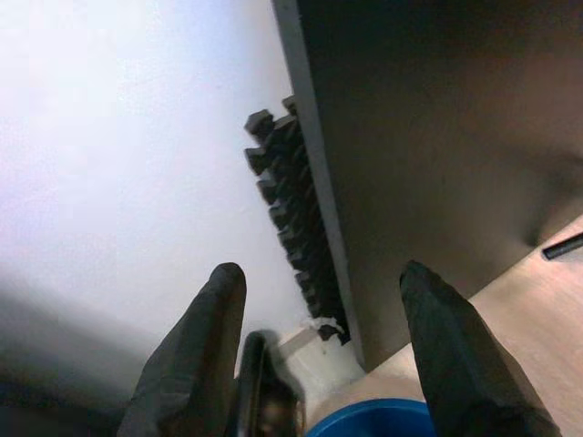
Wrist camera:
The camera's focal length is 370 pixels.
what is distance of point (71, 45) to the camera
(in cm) 27.9 cm.
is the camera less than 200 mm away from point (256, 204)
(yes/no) No.
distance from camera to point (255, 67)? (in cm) 37.2 cm.
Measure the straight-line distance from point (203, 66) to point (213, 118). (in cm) 5.4 cm.
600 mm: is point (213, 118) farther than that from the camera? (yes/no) No.
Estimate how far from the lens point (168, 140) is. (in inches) 14.6 in.
